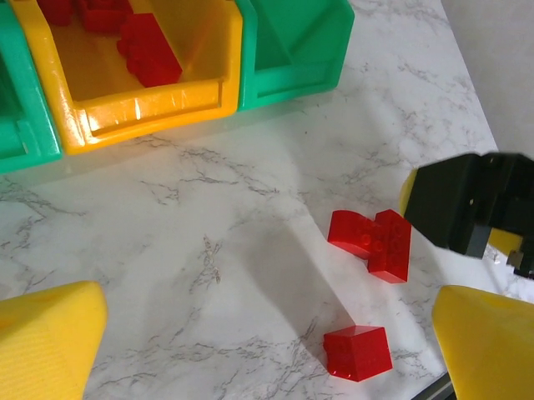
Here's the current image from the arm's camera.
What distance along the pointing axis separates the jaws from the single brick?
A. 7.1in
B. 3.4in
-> B.
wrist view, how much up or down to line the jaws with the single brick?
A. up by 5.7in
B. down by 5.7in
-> B.
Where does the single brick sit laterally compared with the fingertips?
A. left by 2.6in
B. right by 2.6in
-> B.
